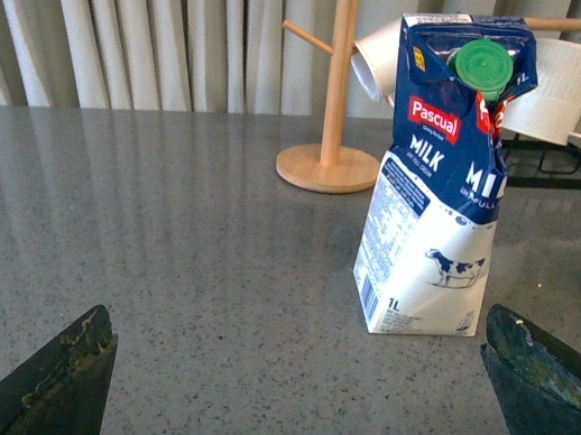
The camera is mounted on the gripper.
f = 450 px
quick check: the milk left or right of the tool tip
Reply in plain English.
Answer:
Hmm, right.
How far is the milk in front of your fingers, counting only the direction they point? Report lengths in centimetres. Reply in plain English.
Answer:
Roughly 15.2 cm ahead of the tips.
